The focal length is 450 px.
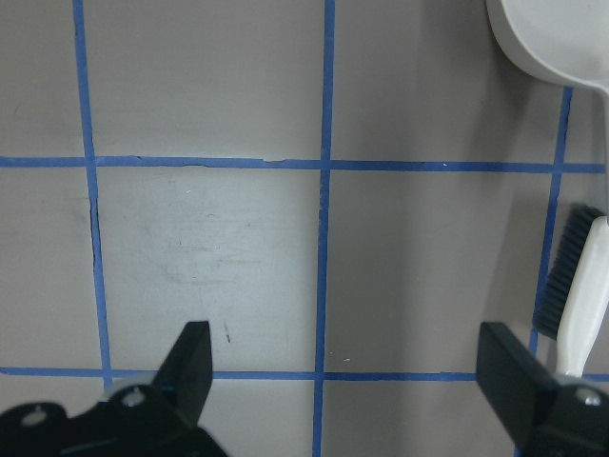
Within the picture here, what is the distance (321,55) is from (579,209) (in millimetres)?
313

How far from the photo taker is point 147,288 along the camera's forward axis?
1.572 ft

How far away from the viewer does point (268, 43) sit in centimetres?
43.1

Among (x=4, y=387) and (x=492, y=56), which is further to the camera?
(x=4, y=387)

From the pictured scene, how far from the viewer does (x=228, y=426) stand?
20.21 inches

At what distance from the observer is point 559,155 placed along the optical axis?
456 mm

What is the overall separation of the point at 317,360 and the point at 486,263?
8.41 inches

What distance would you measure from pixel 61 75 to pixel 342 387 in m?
0.439

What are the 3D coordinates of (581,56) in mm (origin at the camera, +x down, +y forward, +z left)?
(-167, 434, -265)

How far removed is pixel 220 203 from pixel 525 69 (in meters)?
0.330

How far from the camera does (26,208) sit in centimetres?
46.0

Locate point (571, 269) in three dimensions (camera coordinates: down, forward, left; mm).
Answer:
(45, 467, -273)

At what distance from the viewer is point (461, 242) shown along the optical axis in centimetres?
47.3

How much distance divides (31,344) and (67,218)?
0.151m

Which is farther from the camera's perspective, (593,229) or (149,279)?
(149,279)

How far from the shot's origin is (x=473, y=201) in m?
0.464

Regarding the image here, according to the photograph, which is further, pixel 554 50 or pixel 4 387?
pixel 4 387

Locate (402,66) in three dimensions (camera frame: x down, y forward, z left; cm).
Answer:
(-15.8, 43.6, -8.8)

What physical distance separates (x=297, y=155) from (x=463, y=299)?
0.238 meters

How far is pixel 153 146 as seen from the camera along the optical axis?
44.9 cm

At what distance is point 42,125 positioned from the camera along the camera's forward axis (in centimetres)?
44.4
